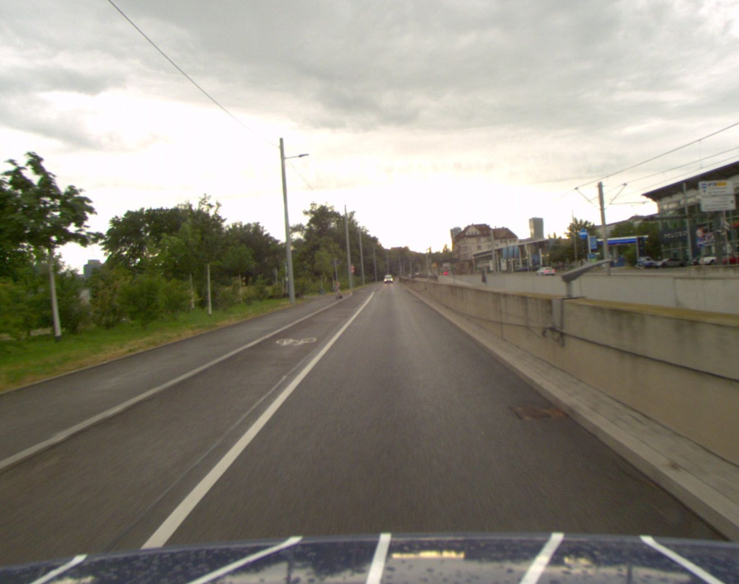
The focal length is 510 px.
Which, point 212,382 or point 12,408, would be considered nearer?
point 12,408

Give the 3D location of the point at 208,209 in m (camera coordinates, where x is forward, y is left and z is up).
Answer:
(24.30, 7.55, 3.92)

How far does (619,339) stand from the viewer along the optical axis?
4978 millimetres

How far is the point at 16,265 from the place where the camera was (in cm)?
4511

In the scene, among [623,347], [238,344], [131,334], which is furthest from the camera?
[131,334]

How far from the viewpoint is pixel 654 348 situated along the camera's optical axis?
14.0 feet

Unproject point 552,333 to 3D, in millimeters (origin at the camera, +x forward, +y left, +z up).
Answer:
(7156, -2614, -589)

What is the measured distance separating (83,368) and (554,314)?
9.25 meters

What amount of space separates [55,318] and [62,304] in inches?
21.1

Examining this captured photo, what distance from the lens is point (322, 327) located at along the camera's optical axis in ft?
56.9

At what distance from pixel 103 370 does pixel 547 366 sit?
839cm

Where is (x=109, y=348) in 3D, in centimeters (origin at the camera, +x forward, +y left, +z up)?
(1379, 685, -149)

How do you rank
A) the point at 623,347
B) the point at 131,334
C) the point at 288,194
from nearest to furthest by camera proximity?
the point at 623,347 < the point at 131,334 < the point at 288,194

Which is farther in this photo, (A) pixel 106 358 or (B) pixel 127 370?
(A) pixel 106 358

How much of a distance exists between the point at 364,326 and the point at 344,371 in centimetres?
757

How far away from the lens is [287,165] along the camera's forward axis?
111 feet

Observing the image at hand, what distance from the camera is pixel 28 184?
14.9 m

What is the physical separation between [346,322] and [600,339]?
13.9m

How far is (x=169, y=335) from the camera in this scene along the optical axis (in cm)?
1690

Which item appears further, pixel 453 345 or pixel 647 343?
pixel 453 345

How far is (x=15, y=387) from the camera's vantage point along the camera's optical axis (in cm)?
871

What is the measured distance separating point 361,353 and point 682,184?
2977 inches

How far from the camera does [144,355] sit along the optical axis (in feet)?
39.9
